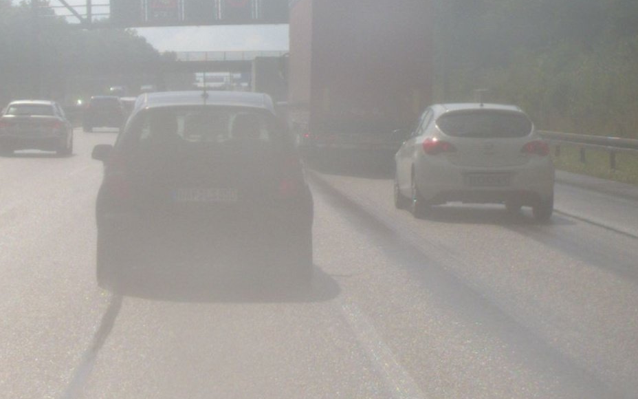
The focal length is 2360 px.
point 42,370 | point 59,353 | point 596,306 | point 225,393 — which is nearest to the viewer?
point 225,393

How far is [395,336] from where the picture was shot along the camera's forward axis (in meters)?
15.1

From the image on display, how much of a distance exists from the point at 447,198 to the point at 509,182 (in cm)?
78

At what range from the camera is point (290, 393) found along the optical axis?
12288 mm

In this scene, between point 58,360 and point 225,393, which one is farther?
point 58,360

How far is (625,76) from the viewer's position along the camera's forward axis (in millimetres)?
72394

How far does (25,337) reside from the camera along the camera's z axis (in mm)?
14870

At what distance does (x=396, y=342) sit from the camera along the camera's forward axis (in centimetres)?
1481

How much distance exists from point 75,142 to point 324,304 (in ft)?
143

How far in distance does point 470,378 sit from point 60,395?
234cm

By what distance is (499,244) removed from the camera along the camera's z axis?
24768 millimetres

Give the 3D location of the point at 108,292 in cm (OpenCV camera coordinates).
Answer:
(-161, 70, 1798)

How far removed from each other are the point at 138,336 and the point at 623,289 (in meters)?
5.35

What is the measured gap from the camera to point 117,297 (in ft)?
58.3

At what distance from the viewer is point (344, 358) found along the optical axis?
1362cm

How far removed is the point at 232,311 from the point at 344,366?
3.29 m

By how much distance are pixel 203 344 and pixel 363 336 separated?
118cm

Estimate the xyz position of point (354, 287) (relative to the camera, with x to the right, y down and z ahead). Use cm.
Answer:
(28, 70, 1877)

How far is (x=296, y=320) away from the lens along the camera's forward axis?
16206mm

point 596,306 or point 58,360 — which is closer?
point 58,360

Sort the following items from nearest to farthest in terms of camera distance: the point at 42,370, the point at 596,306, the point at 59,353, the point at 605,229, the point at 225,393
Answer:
the point at 225,393
the point at 42,370
the point at 59,353
the point at 596,306
the point at 605,229

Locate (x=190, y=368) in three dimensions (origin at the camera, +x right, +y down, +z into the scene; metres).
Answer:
(-0.74, 0.96, 13.46)

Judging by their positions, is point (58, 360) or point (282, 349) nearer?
point (58, 360)
